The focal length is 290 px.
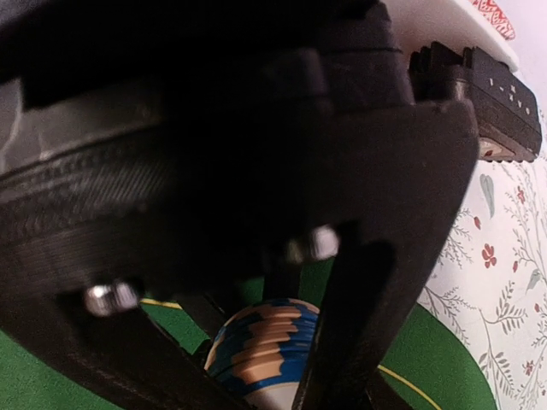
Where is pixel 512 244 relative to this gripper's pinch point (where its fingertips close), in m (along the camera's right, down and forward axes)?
(0.169, -0.023, 0.067)

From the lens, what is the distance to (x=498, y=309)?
0.141 m

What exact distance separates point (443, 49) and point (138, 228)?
8.2 centimetres

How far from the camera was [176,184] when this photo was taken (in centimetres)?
2.2

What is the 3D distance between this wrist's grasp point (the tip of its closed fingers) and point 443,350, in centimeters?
9.4

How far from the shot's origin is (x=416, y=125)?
0.086 feet

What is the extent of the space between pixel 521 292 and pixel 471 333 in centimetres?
6.9

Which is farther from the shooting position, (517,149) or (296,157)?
(517,149)

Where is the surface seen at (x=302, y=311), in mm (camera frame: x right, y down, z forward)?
(7, 29, 76)

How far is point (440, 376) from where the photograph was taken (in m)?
0.116

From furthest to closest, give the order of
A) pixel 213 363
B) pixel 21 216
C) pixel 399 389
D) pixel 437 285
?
pixel 437 285
pixel 399 389
pixel 213 363
pixel 21 216

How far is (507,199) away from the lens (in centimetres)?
17.1

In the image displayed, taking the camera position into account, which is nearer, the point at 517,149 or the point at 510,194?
the point at 517,149

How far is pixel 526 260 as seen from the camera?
0.528 ft

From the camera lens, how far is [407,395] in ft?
0.359

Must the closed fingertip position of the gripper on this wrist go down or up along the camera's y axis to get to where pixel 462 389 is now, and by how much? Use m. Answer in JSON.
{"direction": "down", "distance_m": 0.052}

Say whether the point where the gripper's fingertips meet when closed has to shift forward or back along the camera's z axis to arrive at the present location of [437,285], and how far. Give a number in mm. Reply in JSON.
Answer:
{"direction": "forward", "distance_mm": 39}

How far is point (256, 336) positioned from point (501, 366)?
18.2 centimetres

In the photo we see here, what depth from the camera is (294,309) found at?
0.076m

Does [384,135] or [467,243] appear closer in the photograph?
[384,135]

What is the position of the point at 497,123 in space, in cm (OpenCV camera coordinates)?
(6.1, -2.2, 6.2)

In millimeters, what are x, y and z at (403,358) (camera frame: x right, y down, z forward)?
(61, 73, 115)

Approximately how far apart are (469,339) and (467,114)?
162 millimetres

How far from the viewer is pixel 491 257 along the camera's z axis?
150 mm

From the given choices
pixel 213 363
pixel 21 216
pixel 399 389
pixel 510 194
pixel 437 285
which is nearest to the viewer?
pixel 21 216

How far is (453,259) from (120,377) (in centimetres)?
16.3

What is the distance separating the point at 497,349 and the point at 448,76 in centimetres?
17.5
